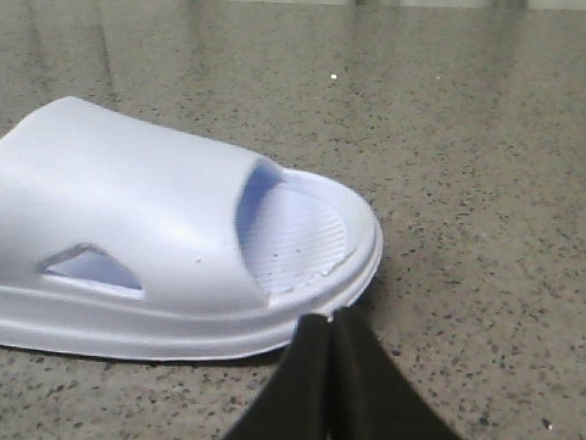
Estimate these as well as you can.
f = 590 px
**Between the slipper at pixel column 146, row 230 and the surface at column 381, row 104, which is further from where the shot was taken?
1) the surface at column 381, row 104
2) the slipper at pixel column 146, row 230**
1) the surface at column 381, row 104

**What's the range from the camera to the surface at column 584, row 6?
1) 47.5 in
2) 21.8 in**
2) 21.8 in

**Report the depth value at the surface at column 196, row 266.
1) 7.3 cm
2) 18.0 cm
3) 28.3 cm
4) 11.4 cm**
2) 18.0 cm

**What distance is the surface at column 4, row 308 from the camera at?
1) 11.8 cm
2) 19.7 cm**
2) 19.7 cm

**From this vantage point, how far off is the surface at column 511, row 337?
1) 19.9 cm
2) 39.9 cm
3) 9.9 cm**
1) 19.9 cm

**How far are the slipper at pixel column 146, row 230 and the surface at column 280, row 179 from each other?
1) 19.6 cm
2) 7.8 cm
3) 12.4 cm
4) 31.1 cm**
2) 7.8 cm

